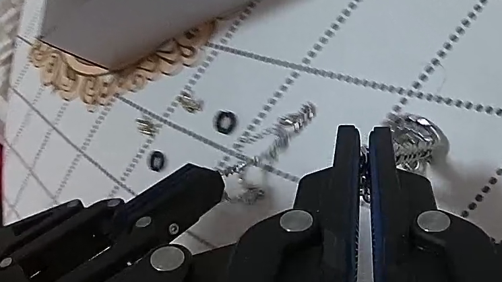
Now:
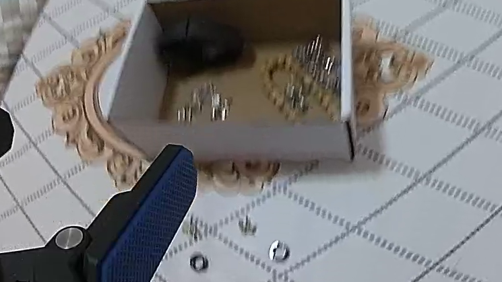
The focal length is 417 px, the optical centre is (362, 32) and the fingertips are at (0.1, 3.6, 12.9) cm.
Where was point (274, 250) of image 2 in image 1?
[219, 122]
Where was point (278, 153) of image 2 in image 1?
[204, 5]
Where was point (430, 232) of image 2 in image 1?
[401, 43]
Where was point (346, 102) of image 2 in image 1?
out of view
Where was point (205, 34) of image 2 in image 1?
out of view
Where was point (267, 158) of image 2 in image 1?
[200, 18]
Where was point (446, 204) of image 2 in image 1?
out of view
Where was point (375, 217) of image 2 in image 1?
[326, 41]
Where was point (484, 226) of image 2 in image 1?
[475, 16]
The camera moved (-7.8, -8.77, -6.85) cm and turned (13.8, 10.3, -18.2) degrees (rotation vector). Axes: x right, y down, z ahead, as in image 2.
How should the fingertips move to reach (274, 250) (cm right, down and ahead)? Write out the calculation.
Match in image 1: (219, 122)
Lens distortion: large, but it mostly cancels out here
Without the rotation = (219, 122) rotated by (-13.8, -10.3, 18.2) degrees = (71, 175)
Shift in x = 71 - 274 = -203 px
Pixels from centre = 71 - 362 = -291 px
Depth = (focal length * move right - pixels from centre * move ahead) / shift = (417 * (-7.8) - (-291) * (-6.85)) / (-203) = (-3252.6 - 1993.35) / (-203) = -5245.95 / (-203) = 25.8 cm
Right of the camera ≈ -6.2 cm
Down from the camera ≈ 15.3 cm
From the fingertips = (right, down, depth) - fingertips = (-6.2, 15.3, 25.8) - (0.1, 3.6, 12.9) = (-6.3, 11.7, 12.9) cm
Would the fingertips close on that exact spot? no
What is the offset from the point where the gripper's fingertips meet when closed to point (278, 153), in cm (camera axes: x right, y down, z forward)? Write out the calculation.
Match in image 1: (204, 5)
Lens distortion: small
Without the rotation = (204, 5) rotated by (-13.8, -10.3, 18.2) degrees = (114, 41)
Shift in x = 114 - 278 = -164 px
Pixels from centre = 114 - 362 = -248 px
Depth = (focal length * move right - pixels from centre * move ahead) / shift = (417 * (-7.8) - (-248) * (-6.85)) / (-164) = (-3252.6 - 1698.8) / (-164) = -4951.4 / (-164) = 30.2 cm
Right of the camera ≈ -6.4 cm
Down from the camera ≈ 9.1 cm
From the fingertips = (right, down, depth) - fingertips = (-6.4, 9.1, 30.2) - (0.1, 3.6, 12.9) = (-6.5, 5.5, 17.3) cm
Would the fingertips close on that exact spot? no
